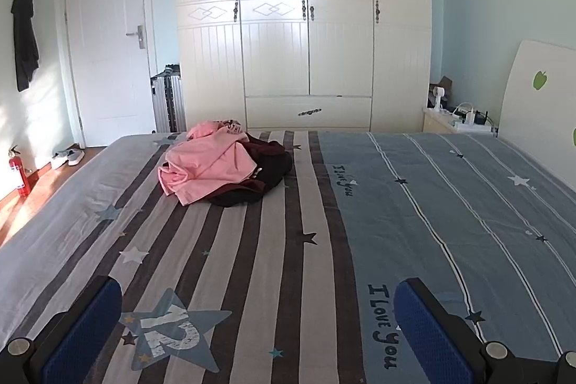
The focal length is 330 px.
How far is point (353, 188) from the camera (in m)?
0.928
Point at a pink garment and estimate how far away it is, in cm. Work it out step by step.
Position in the image: (207, 162)
Endpoints: (159, 179), (240, 144)
Apparent size = √((240 − 159)² + (179 − 144)²) = 88 px
Physical size ≈ 26.5 cm
Distance = focal length × physical size / apparent size = 330 × 26.5 / 88 = 99.4 cm
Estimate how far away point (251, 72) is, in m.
1.865
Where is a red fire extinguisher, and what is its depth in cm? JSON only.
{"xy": [14, 159], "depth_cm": 187.5}
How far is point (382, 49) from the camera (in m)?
1.727
